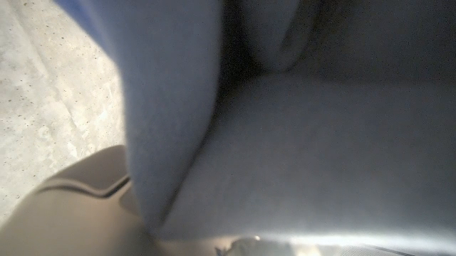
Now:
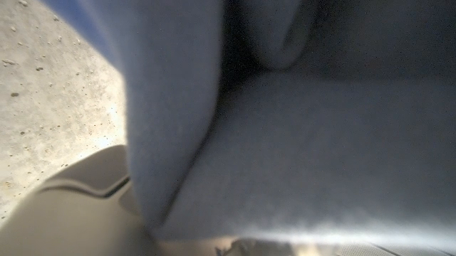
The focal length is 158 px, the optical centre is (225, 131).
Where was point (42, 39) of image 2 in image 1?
out of view
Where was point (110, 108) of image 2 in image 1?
[18, 81]
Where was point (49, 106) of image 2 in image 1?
out of view
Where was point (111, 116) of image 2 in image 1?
[23, 92]
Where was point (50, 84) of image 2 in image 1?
out of view
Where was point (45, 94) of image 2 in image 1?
out of view
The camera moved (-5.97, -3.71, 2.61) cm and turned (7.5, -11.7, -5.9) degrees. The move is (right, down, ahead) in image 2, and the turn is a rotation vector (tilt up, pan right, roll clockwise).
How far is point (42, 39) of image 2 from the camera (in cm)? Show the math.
In image 1: out of view, so can't triangulate
Estimated depth ≈ 27.3 cm
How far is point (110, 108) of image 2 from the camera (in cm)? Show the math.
In image 1: (18, 81)
Lens distortion: small
Without the rotation = (18, 81) rotated by (-7.5, 11.7, 5.9) degrees = (96, 95)
Shift in x = 96 − 110 = -14 px
Pixels from centre = 96 − 225 = -129 px
Depth = (focal length × move right − pixels from centre × move ahead) / shift = (158 × (-5.97) − (-129) × 2.61) / (-14) = (-943.26 − (-336.69)) / (-14) = -606.57 / (-14) = 43.3 cm
